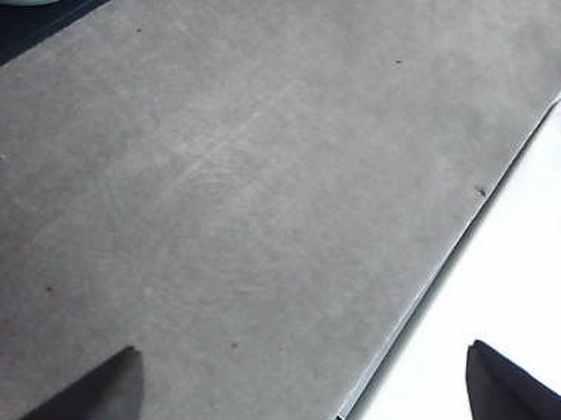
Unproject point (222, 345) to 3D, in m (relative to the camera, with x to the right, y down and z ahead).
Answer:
(-0.029, 0.068, 0.338)

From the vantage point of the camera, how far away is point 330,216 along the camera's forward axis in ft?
1.288

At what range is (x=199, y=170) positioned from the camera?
0.372 meters

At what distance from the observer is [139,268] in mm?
337

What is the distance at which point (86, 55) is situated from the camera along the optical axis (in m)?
0.375

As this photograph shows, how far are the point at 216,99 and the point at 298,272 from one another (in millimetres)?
113

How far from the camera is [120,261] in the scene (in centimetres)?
33.5

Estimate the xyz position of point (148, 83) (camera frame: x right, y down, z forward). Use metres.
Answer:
(-0.074, -0.071, 0.382)

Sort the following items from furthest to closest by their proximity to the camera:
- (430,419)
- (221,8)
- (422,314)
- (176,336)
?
(221,8), (422,314), (430,419), (176,336)

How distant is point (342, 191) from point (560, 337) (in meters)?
0.169

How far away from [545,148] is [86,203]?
32.8 cm

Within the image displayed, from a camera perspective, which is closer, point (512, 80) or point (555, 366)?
point (555, 366)

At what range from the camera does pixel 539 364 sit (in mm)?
407

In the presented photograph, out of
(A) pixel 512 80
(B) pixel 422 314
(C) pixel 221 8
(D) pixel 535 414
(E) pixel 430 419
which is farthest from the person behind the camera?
(A) pixel 512 80

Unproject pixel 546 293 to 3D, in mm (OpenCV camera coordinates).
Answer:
(173, 54, 432)

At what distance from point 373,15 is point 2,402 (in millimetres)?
340

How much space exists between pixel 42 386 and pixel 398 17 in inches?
13.47

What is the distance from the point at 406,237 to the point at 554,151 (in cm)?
16.0

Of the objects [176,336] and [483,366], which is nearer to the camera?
[483,366]

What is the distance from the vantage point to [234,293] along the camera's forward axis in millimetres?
351

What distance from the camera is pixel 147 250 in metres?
0.342

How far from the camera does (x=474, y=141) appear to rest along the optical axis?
463 millimetres

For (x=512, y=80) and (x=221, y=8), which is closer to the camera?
(x=221, y=8)
